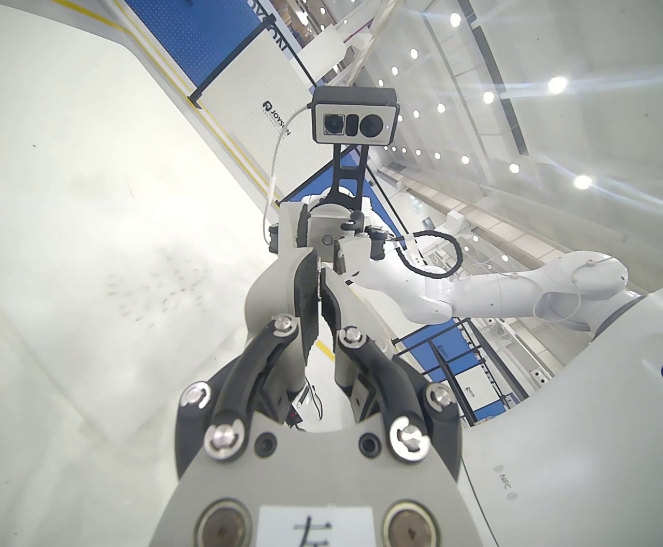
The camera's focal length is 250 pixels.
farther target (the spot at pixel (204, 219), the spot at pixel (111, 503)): spot at pixel (204, 219)
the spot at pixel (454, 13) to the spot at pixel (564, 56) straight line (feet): 7.6
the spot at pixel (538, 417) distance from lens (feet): 1.0
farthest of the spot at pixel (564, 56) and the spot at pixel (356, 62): spot at pixel (356, 62)
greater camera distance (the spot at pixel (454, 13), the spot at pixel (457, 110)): spot at pixel (457, 110)
